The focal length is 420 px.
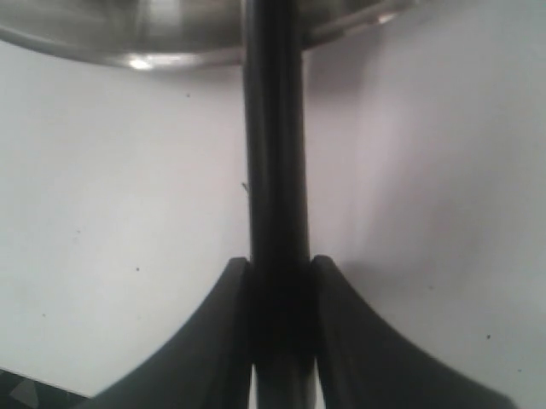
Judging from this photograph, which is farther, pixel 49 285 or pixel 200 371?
pixel 49 285

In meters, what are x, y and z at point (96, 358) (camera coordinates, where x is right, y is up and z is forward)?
(-0.064, -0.063, 0.155)

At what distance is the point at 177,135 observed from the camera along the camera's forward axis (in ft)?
0.429

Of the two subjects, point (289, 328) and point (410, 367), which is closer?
point (410, 367)

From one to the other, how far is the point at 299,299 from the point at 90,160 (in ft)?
0.271

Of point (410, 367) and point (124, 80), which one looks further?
point (124, 80)

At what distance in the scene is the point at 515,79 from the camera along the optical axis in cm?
11.2

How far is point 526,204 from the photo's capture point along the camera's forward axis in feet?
0.388

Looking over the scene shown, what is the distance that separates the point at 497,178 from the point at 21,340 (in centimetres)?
17.2

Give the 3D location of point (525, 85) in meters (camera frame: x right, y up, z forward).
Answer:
(0.067, 0.027, 0.112)

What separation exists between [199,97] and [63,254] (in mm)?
74

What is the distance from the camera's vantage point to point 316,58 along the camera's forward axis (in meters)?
0.119

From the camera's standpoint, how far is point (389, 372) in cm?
6.6

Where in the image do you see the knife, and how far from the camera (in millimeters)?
(274, 128), 102 millimeters

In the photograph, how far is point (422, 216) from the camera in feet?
0.406

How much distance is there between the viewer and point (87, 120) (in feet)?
0.441

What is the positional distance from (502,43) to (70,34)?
121 millimetres

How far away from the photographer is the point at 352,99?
0.120m
